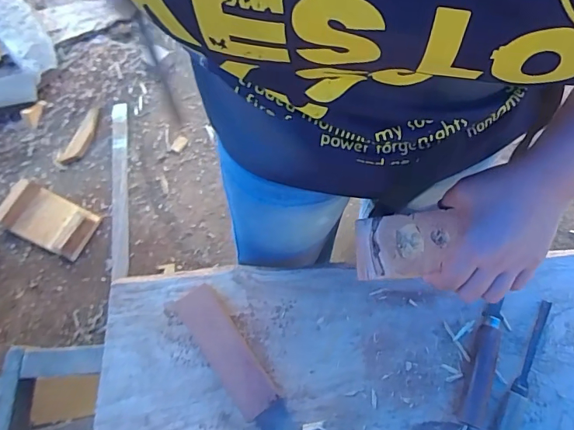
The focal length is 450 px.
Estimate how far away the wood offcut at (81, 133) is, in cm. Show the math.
Edges: (99, 107), (60, 164)
True size ≈ 21.7 cm
Apparent size = √((99 − 60)² + (164 − 107)²) = 69 px
Distance = focal length × true size ÷ apparent size = 450 × 21.7 ÷ 69 = 141.5 cm
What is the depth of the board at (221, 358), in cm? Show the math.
Edges: (188, 291), (267, 410)
True size ≈ 18.9 cm
Apparent size = √((267 − 188)² + (410 − 291)²) = 143 px
Distance = focal length × true size ÷ apparent size = 450 × 18.9 ÷ 143 = 59.5 cm
